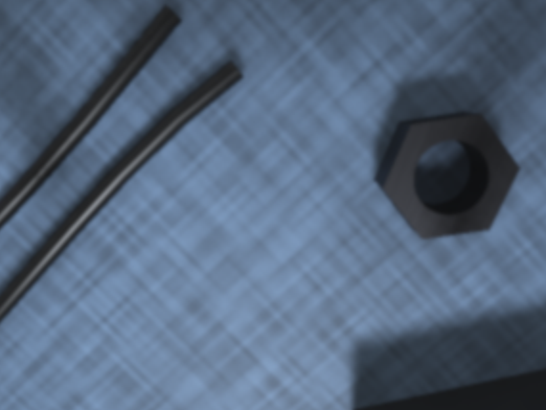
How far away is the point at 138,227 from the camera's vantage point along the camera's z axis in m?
0.186

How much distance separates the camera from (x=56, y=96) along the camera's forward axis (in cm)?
17.9

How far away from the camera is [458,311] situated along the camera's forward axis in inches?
7.52

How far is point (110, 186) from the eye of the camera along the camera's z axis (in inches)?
6.97

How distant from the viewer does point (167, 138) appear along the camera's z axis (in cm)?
17.6
